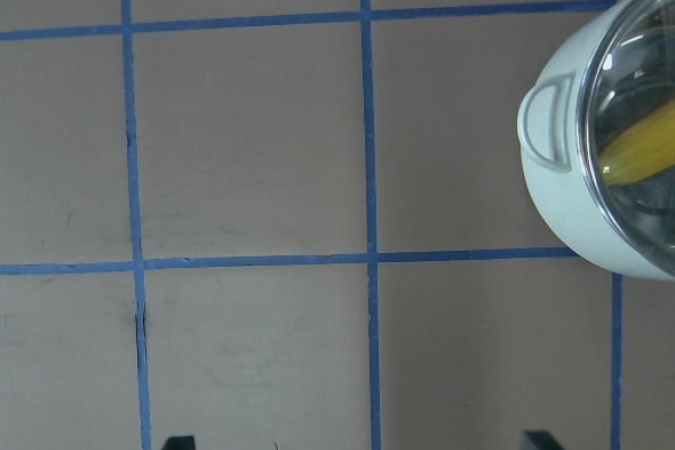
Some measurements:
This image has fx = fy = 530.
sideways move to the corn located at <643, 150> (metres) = right by 0.258
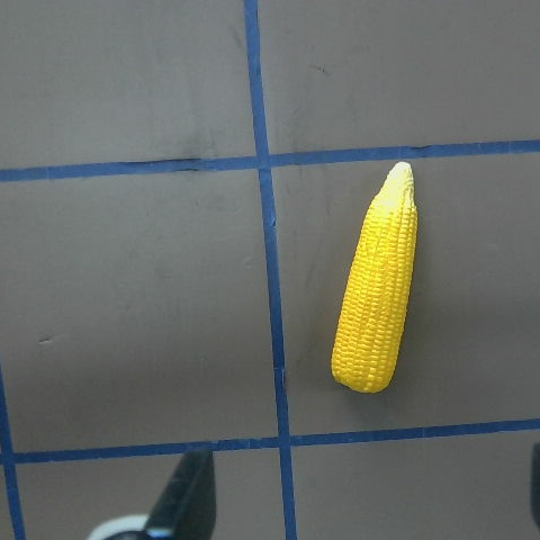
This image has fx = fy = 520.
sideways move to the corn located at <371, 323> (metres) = right by 0.020
